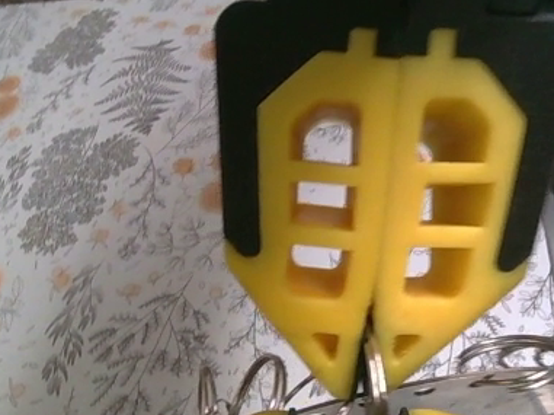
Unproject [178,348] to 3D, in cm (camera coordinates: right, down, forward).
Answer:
(-6.8, 9.8, 39.8)

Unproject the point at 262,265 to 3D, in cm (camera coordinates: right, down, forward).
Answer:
(-0.2, 0.9, 9.3)

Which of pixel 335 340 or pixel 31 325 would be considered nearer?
pixel 335 340

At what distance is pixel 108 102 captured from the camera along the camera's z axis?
607mm

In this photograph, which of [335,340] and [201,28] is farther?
[201,28]

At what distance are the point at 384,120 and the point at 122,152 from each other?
49.5 cm

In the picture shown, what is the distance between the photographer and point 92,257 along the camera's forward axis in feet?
1.545

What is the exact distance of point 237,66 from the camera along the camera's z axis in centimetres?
8.2

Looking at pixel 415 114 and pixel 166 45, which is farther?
pixel 166 45

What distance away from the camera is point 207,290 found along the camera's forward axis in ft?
1.397

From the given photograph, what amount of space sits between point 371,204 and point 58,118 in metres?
0.575

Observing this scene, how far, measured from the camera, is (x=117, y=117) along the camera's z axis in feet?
1.925

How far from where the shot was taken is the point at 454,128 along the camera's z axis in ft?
0.291

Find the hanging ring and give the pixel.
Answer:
(375, 409)

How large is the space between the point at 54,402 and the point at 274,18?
0.381 metres

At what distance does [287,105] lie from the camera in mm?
83

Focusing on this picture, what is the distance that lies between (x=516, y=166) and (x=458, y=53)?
0.065 feet

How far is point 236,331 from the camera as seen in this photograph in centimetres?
39.7
